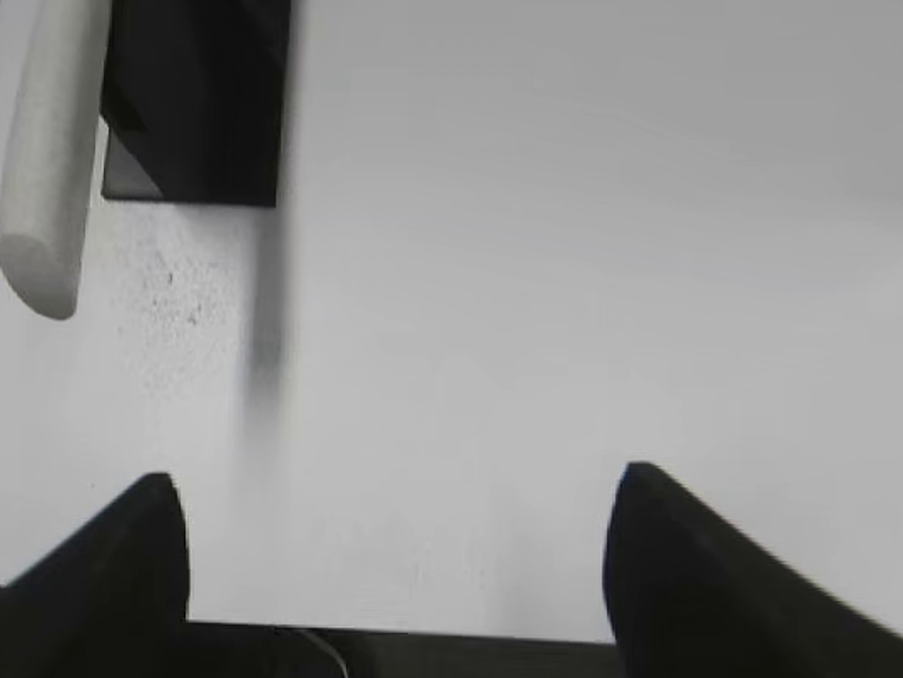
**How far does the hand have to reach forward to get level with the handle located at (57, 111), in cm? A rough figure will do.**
14 centimetres

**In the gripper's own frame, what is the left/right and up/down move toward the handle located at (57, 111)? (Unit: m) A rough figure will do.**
0.09 metres left, then 0.04 metres up

